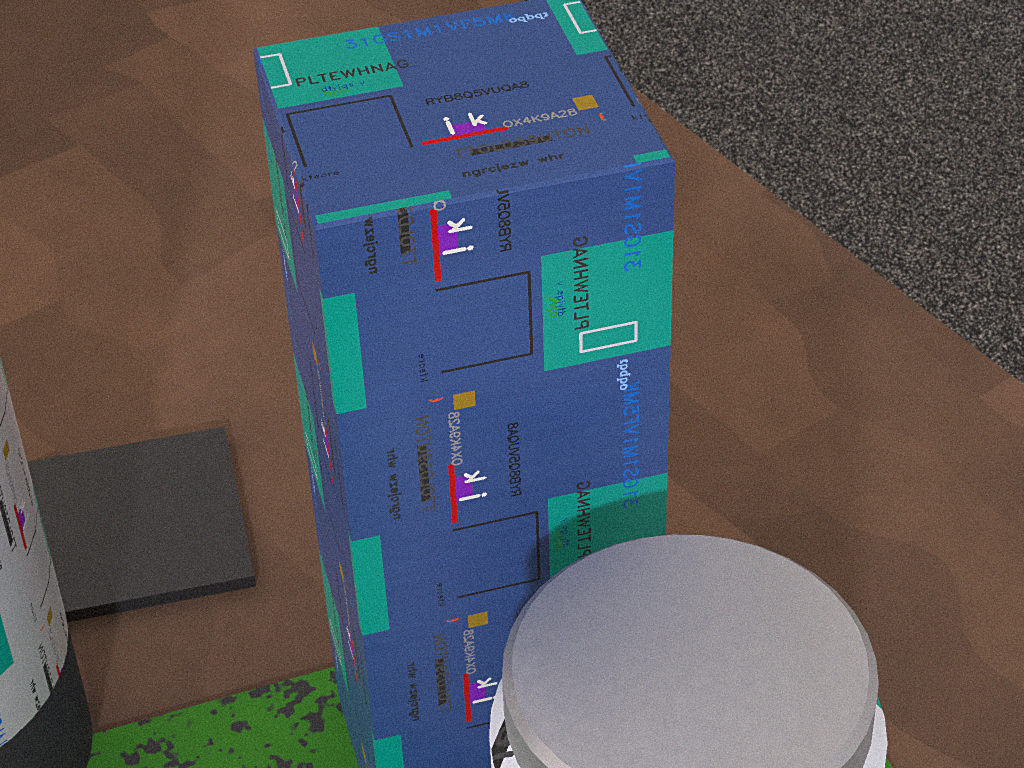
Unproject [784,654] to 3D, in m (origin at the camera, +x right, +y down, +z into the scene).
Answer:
(0.054, 0.054, 0.419)

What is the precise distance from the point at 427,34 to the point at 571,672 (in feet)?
0.456

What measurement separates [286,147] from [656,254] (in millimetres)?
78

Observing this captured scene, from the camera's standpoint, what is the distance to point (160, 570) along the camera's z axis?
0.624 m

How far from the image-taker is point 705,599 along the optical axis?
1.412 ft

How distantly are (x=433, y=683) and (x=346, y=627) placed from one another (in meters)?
0.032

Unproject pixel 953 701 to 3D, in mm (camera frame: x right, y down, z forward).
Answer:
(122, 88, 584)

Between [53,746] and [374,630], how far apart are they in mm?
120

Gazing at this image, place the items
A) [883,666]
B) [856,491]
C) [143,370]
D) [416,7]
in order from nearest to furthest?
[883,666] → [856,491] → [143,370] → [416,7]

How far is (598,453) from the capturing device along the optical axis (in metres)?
0.460

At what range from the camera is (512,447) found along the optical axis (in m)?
0.452

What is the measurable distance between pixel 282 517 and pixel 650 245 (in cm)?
25.1

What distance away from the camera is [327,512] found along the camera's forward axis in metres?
0.502

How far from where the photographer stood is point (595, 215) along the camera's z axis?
16.41 inches

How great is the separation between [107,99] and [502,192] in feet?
1.470

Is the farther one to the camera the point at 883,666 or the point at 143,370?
the point at 143,370

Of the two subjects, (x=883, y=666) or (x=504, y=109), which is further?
(x=883, y=666)

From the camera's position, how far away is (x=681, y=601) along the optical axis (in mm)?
430

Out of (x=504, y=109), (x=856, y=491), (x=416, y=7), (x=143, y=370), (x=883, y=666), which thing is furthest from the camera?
(x=416, y=7)

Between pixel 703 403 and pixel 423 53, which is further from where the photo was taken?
pixel 703 403

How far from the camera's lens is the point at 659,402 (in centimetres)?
45.5

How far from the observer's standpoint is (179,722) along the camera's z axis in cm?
58.4

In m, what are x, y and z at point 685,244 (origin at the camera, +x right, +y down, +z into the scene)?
(0.061, -0.049, 0.741)
